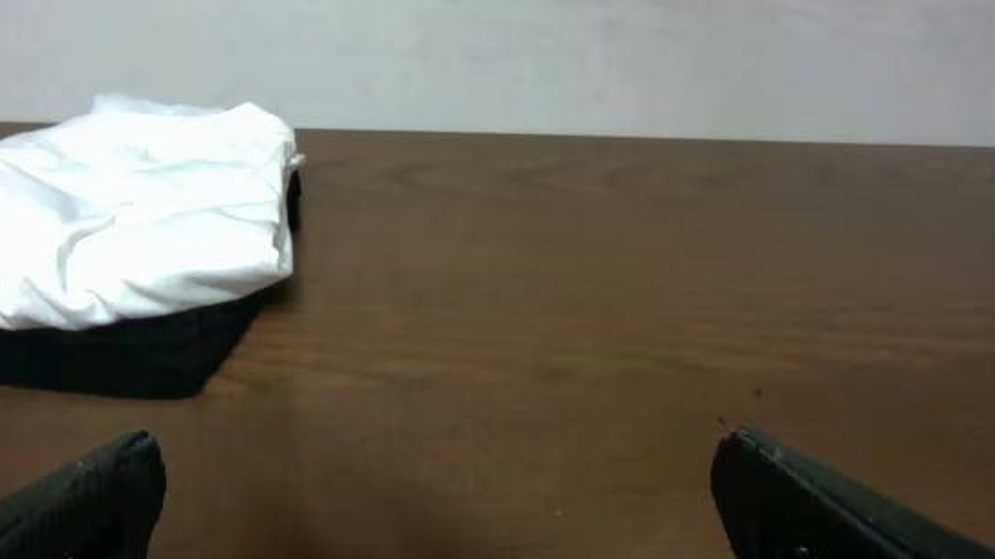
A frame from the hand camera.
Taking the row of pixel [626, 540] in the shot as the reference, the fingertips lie above it.
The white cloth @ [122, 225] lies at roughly 0.311 m from the camera.
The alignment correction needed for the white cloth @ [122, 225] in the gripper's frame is 0.170 m to the left and 0.052 m down.
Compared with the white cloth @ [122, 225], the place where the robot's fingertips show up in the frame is lower.
